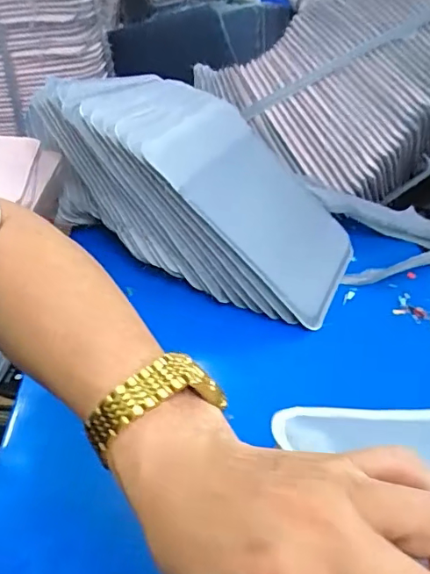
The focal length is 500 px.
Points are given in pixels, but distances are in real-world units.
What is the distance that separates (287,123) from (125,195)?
1.097ft

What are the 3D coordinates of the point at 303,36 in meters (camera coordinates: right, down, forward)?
(0.155, -0.439, 0.866)

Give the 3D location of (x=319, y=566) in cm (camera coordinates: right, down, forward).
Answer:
(3.4, 9.1, 16.4)

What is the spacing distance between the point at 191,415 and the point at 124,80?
0.663m

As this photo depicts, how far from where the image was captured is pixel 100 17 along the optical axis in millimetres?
1066

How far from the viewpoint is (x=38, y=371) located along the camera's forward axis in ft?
0.943

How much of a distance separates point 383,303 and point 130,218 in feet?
1.188

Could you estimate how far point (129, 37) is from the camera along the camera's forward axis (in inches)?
41.89

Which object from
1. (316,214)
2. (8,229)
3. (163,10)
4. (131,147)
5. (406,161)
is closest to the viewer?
(8,229)

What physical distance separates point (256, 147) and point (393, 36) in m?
0.328

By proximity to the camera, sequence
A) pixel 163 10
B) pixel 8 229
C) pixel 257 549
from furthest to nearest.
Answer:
pixel 163 10 > pixel 8 229 > pixel 257 549

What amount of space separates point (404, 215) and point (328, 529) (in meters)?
0.717

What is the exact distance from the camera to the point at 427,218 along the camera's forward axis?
2.676 ft

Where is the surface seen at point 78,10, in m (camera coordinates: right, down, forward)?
(-0.252, -0.509, 0.916)

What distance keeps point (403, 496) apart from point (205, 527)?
0.240 feet

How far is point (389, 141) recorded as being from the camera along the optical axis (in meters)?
0.804

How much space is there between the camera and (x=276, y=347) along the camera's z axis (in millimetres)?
651

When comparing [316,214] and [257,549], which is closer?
[257,549]

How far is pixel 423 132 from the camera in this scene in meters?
0.805

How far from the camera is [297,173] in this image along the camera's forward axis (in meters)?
0.823

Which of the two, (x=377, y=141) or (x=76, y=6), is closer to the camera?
(x=377, y=141)

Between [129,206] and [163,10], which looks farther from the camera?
[163,10]

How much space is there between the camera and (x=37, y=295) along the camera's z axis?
11.56 inches
